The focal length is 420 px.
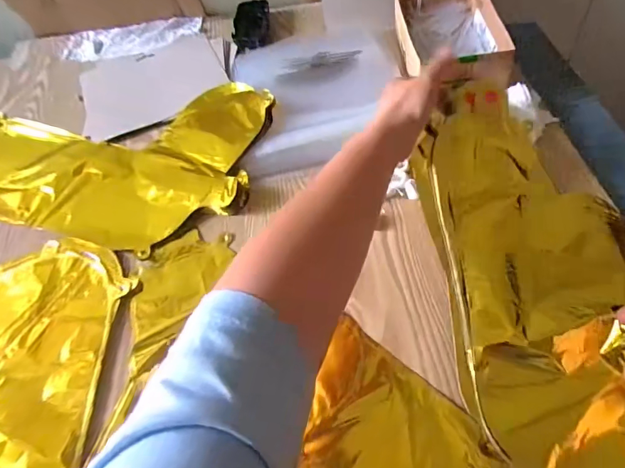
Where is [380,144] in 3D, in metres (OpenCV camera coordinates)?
(0.055, -0.072, 0.330)

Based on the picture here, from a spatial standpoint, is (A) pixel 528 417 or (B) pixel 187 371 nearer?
(B) pixel 187 371

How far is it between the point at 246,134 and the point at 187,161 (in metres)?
0.079

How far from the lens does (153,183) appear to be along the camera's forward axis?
537 millimetres

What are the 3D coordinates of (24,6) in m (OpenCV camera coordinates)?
(-0.462, -0.372, 0.719)

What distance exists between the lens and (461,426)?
0.342 m

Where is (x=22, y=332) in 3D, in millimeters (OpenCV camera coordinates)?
(-273, 91, 459)

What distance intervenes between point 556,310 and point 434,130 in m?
0.220

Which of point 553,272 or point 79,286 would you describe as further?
point 79,286

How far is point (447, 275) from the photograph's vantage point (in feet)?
1.340

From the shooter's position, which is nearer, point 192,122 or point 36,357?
point 36,357

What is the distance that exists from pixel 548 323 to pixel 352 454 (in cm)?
19.7

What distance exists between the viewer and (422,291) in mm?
410

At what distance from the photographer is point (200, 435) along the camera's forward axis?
200 mm

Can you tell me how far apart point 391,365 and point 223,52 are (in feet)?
1.756

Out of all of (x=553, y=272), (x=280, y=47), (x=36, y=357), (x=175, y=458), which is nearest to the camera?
(x=175, y=458)

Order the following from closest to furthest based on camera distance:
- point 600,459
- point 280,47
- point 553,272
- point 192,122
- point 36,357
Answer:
1. point 600,459
2. point 553,272
3. point 36,357
4. point 192,122
5. point 280,47

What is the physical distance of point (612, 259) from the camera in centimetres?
37.0

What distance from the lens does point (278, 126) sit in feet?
1.764

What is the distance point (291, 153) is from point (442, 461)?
363 millimetres

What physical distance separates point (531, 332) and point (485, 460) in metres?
0.107

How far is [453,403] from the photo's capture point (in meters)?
0.352

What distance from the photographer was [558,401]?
332 mm
